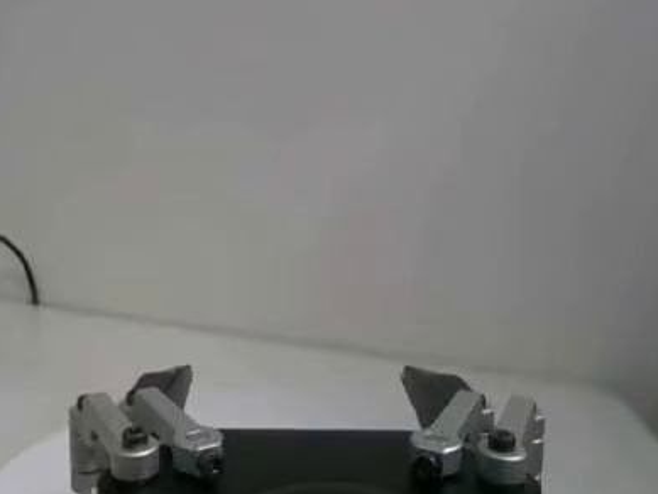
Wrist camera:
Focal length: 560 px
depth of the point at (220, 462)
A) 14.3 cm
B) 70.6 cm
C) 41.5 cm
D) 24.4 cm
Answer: A
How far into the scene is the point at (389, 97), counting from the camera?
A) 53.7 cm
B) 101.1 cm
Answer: A
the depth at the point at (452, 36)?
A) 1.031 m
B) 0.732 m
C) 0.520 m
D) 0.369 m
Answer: C
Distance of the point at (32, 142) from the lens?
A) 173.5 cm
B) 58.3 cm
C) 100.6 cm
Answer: B
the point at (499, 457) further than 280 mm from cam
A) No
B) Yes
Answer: A
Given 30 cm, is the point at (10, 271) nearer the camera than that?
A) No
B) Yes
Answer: A
